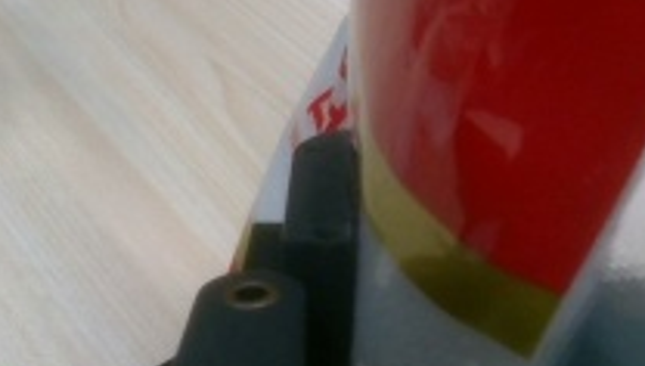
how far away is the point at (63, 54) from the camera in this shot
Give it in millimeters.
295 millimeters
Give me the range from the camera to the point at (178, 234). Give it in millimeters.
238 millimeters
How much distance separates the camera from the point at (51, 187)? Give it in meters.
0.238 meters
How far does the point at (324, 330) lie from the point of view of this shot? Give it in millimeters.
80 millimeters
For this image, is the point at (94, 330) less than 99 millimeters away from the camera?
No
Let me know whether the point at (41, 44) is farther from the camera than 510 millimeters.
No
